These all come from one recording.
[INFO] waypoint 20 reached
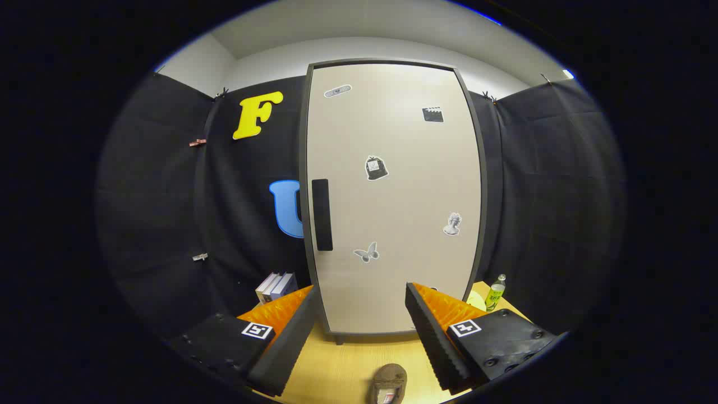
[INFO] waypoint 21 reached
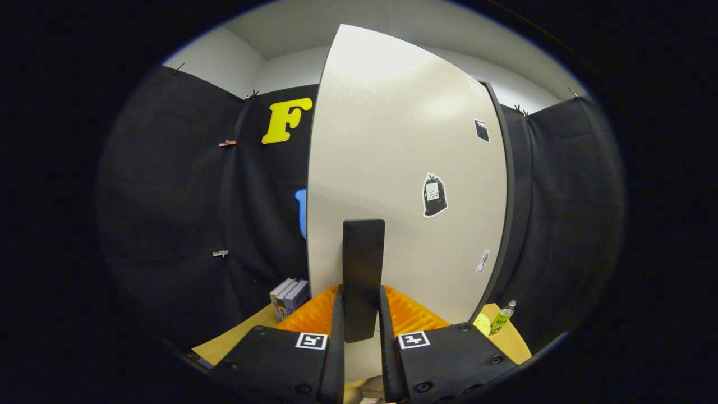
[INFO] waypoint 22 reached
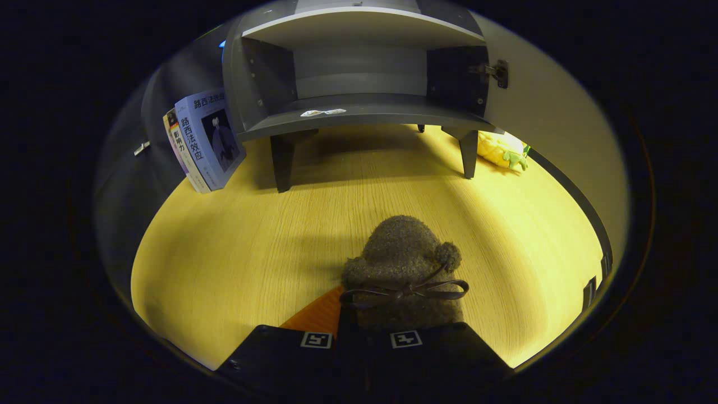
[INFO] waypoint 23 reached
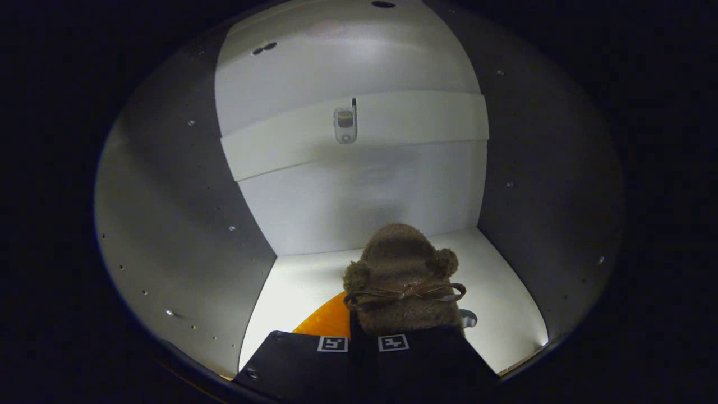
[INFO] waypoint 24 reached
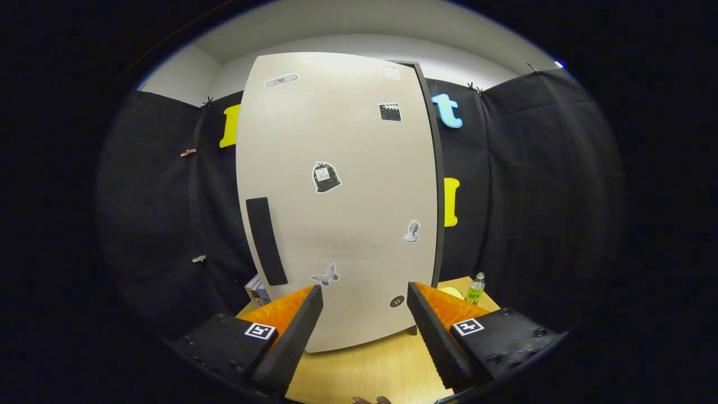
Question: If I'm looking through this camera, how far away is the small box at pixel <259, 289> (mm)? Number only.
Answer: 473

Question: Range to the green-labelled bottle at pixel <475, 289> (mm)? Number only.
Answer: 535

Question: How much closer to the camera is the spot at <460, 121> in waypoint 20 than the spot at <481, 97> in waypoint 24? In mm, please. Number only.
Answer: 446

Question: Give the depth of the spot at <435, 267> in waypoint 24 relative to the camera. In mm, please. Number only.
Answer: 369

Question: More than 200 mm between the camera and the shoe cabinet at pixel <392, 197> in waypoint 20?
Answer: Yes

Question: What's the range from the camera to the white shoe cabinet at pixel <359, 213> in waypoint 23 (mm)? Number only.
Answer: 237

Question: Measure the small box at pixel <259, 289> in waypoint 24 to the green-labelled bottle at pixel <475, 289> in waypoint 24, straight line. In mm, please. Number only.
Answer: 761

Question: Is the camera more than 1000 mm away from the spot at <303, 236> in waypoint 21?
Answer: No

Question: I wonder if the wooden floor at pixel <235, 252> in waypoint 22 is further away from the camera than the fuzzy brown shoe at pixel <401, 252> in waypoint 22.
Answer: Yes

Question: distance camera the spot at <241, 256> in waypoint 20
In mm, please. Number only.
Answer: 779

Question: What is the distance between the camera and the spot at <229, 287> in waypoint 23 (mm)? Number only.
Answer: 151

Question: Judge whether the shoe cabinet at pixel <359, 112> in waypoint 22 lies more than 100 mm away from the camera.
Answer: Yes

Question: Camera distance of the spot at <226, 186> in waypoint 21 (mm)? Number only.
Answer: 799

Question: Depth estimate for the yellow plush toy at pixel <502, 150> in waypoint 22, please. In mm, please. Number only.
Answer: 292

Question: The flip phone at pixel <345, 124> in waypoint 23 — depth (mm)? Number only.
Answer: 174

